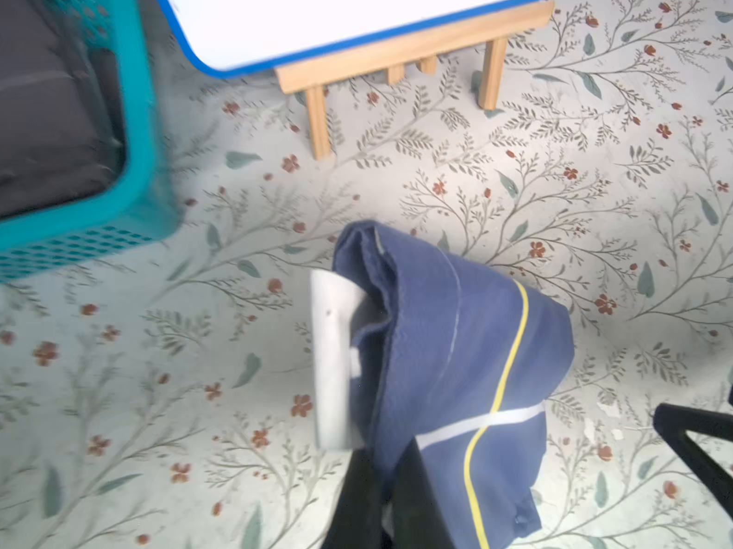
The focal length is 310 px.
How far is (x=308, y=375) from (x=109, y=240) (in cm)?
16.8

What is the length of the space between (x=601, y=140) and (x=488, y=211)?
14.9 centimetres

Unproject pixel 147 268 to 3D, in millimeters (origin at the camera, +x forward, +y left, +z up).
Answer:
(262, 178, 5)

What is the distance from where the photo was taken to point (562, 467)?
23.2 centimetres

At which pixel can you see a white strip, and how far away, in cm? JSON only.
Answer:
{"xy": [332, 362], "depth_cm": 9.0}

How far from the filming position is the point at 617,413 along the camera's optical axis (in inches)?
9.66

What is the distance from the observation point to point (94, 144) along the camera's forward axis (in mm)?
207

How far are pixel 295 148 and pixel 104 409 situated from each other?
245mm

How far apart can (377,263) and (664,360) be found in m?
0.308

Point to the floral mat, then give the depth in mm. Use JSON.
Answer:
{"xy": [611, 212], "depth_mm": 289}

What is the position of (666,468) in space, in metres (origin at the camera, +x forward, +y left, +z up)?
(0.237, -0.239, -0.145)

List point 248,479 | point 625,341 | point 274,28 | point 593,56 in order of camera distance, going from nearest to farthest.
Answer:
1. point 274,28
2. point 248,479
3. point 625,341
4. point 593,56

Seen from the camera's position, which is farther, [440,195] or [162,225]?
[440,195]

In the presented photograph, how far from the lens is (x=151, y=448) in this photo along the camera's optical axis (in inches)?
9.10

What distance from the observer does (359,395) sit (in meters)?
0.093

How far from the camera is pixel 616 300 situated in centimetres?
26.9

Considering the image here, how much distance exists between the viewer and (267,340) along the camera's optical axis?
0.250 metres

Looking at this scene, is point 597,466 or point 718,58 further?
point 718,58

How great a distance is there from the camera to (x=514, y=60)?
330 mm

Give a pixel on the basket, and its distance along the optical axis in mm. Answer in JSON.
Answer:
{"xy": [143, 154], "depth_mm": 173}

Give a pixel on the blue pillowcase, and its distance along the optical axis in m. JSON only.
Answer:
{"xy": [457, 342], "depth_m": 0.101}
